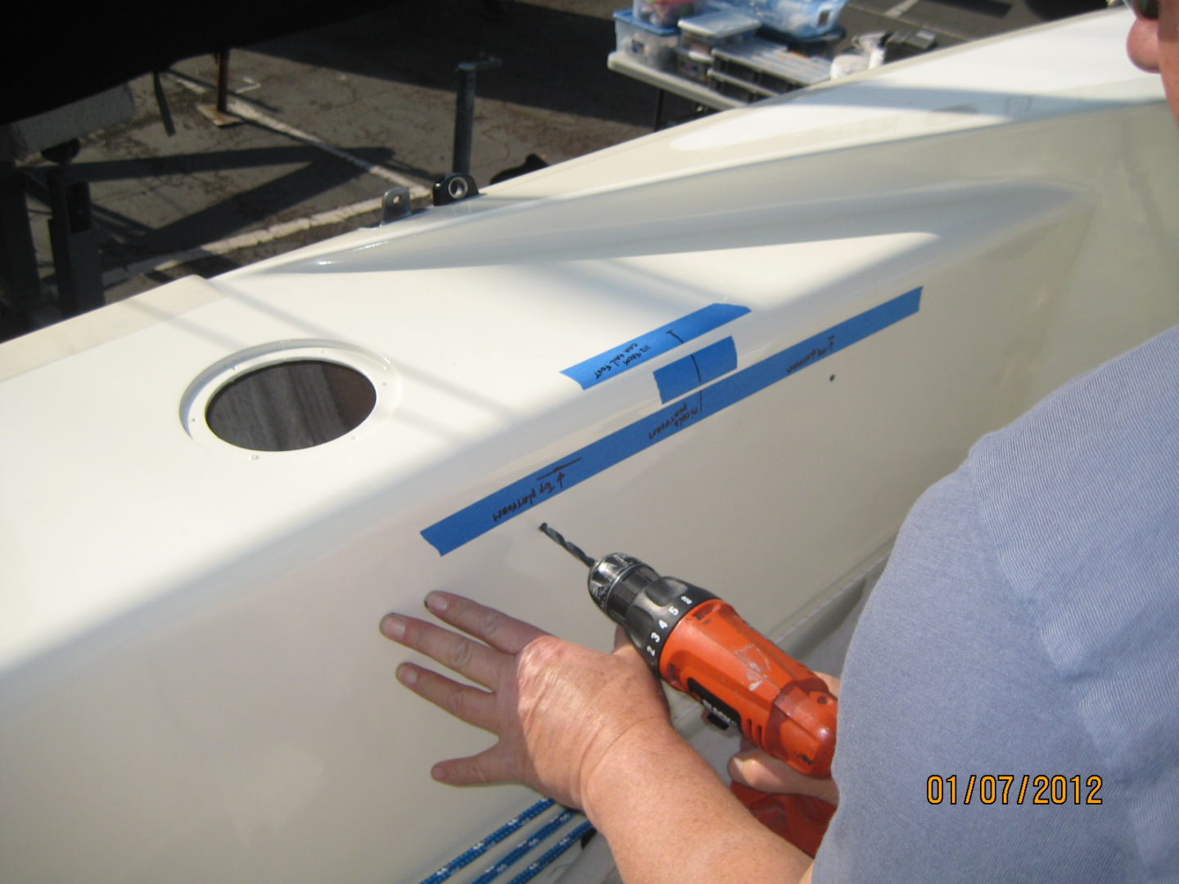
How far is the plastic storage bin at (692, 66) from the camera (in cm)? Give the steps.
Edge pixels: (676, 52), (712, 61)
Actual size ≈ 9.1 cm
Apparent size = √((712 − 676)² + (61 − 52)²) = 37 px
Focal length ≈ 890 px
Depth = focal length × actual size ÷ apparent size = 890 × 9.1 ÷ 37 = 218.9 cm
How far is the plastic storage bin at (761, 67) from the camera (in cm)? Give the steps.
Edge pixels: (712, 57), (829, 77)
Actual size ≈ 27.3 cm
Apparent size = √((829 − 712)² + (77 − 57)²) = 119 px
Depth = focal length × actual size ÷ apparent size = 890 × 27.3 ÷ 119 = 204.2 cm
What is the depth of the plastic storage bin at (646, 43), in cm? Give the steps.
Edge pixels: (613, 17), (678, 43)
Actual size ≈ 17.4 cm
Apparent size = √((678 − 613)² + (43 − 17)²) = 70 px
Depth = focal length × actual size ÷ apparent size = 890 × 17.4 ÷ 70 = 221.2 cm
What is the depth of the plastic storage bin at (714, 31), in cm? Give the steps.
Edge pixels: (678, 44), (759, 20)
Actual size ≈ 19.7 cm
Apparent size = √((759 − 678)² + (44 − 20)²) = 84 px
Depth = focal length × actual size ÷ apparent size = 890 × 19.7 ÷ 84 = 208.7 cm
